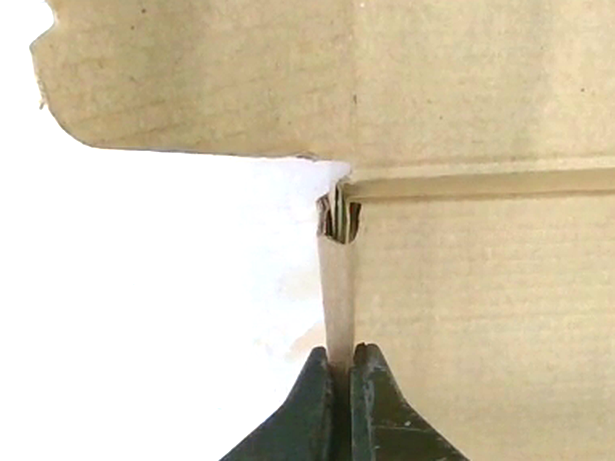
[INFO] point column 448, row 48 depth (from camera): 161 millimetres
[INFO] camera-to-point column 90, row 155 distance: 177 millimetres
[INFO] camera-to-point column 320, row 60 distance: 160 millimetres
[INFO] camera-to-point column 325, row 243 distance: 175 millimetres
